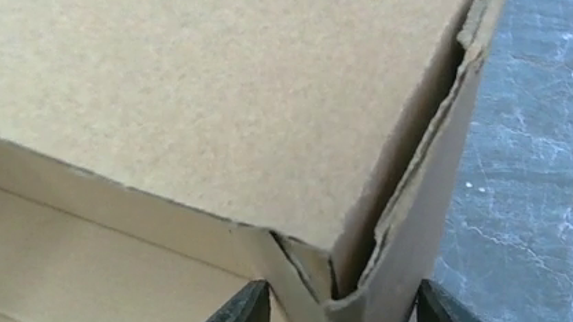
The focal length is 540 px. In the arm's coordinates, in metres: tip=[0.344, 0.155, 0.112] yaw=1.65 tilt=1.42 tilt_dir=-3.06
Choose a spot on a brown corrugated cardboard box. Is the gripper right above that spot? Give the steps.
Brown corrugated cardboard box: pixel (179, 99)
Spot straight below the gripper: (341, 296)
Gap right in the picture ≈ -0.029 m
Gap up in the picture ≈ 0.013 m
Picture right, in the arm's axes = (cos(yaw), sin(yaw)) = (cos(1.65), sin(1.65)) = (-0.079, 0.997)
Picture up, in the arm's axes = (-sin(yaw), cos(yaw)) = (-0.997, -0.079)
Move = gap right · picture right + gap up · picture up = -0.029 · (-0.079, 0.997) + 0.013 · (-0.997, -0.079) = (-0.011, -0.030) m
Target = tip + move = (0.344, 0.155) + (-0.011, -0.030) = (0.333, 0.125) m
Length of the move = √((-0.011)² + (-0.030)²) = 0.032 m
Lined up (within 0.02 m)? 0.032 ≥ 0.02, so no
